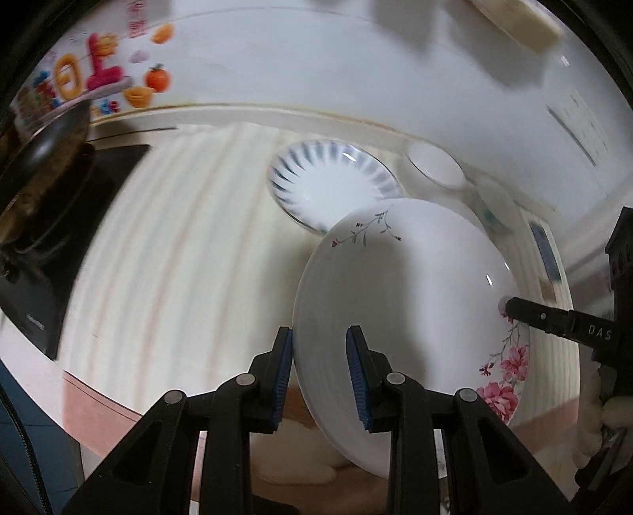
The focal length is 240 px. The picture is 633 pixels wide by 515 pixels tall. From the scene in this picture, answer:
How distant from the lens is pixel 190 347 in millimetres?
203

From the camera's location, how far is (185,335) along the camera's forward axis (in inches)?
8.12

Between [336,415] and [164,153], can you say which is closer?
[336,415]

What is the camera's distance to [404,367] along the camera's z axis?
140 mm

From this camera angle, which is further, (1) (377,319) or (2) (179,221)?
(2) (179,221)

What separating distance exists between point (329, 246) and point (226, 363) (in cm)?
15.1

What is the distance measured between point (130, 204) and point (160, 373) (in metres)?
0.234

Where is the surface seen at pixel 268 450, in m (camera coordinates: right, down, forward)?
(-0.045, 0.164, 0.172)

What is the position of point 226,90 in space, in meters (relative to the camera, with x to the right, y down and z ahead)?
(-0.150, -0.294, 0.297)

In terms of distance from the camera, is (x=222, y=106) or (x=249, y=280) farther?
(x=222, y=106)

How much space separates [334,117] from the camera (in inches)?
13.37

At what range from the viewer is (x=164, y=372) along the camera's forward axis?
0.186m

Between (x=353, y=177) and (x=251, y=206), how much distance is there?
0.155 meters

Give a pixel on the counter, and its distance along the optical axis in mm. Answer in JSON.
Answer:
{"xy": [190, 253], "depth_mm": 244}

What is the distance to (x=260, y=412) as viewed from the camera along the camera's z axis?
0.065 meters

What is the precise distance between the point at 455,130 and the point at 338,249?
0.376 m

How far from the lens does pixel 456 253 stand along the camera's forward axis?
0.170 metres

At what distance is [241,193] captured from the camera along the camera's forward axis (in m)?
0.289

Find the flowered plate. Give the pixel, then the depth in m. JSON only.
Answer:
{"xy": [400, 285], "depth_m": 0.159}

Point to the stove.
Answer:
(59,221)
